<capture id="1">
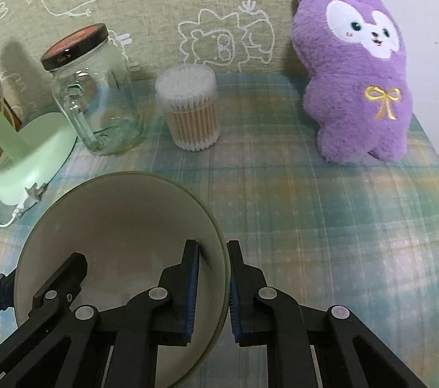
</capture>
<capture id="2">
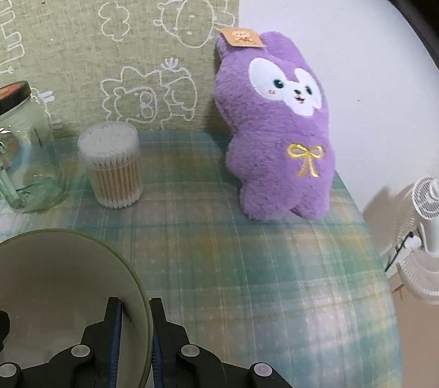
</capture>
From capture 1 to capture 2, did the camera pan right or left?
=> Right
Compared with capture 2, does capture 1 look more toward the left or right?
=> Left
